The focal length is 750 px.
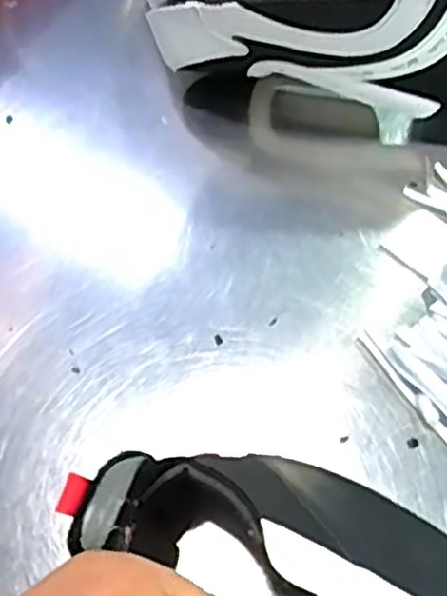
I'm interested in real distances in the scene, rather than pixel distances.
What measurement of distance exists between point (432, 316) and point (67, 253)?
0.200m

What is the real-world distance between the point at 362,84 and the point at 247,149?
8.0 centimetres

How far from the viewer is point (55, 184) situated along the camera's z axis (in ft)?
1.437

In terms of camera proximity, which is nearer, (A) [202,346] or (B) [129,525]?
(B) [129,525]

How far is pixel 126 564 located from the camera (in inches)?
10.21

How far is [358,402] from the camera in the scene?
37.3cm

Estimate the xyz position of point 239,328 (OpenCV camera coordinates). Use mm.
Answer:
(8, 16, 396)

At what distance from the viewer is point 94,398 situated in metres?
0.388

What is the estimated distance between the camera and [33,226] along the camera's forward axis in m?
0.430

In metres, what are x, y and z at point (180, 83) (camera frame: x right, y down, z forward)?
(-0.027, -0.132, 0.479)

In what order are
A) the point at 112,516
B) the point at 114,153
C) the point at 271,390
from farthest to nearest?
1. the point at 114,153
2. the point at 271,390
3. the point at 112,516

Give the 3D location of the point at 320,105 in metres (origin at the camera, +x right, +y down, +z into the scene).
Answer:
(0.060, -0.118, 0.474)

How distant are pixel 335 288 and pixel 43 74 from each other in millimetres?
233

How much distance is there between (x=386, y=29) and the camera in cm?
38.7

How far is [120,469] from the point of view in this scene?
0.950ft

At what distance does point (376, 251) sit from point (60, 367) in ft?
0.595

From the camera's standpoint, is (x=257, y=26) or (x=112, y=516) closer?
(x=112, y=516)

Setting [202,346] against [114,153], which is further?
[114,153]

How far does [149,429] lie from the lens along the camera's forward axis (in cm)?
37.7

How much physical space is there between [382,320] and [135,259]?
0.138m

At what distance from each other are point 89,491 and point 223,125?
0.873ft

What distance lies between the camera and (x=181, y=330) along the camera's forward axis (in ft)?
1.309

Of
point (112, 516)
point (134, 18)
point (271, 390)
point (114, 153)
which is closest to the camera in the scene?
point (112, 516)
